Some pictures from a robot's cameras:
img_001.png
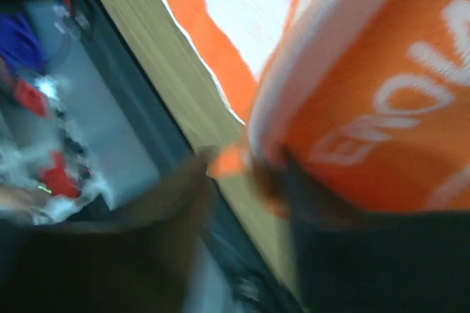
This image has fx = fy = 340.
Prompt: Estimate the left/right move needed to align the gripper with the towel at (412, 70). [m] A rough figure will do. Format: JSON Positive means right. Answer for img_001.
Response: {"right_m": 0.07}

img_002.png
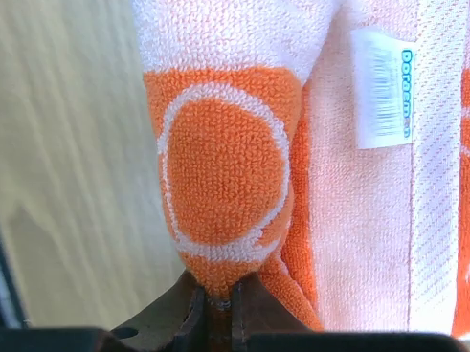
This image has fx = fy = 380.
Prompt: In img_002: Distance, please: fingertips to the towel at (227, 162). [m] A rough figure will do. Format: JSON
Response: {"estimate_m": 0.06}

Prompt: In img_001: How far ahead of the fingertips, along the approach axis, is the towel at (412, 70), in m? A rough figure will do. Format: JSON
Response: {"estimate_m": 0.03}

